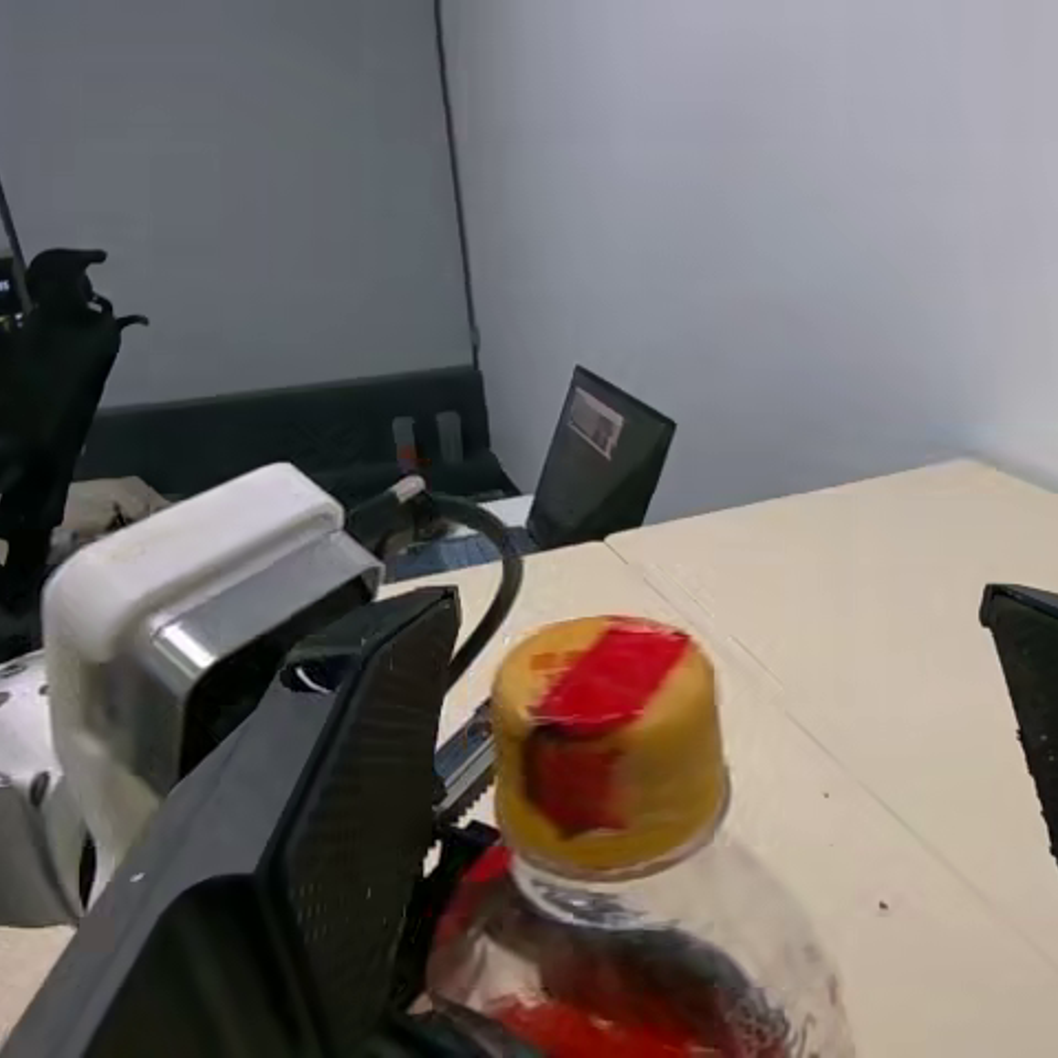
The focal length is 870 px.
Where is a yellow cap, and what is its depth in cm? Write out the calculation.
Pixel: (611, 772)
Endpoints: (603, 617), (615, 868)
Apparent size = sqrt((615 - 603)^2 + (868 - 617)^2) = 251 px
Physical size ≈ 2.9 cm
Distance = focal length * physical size / apparent size = 870 * 2.9 / 251 = 10.1 cm
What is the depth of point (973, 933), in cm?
33.0
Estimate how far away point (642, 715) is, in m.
0.094
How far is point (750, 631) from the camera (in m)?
0.560
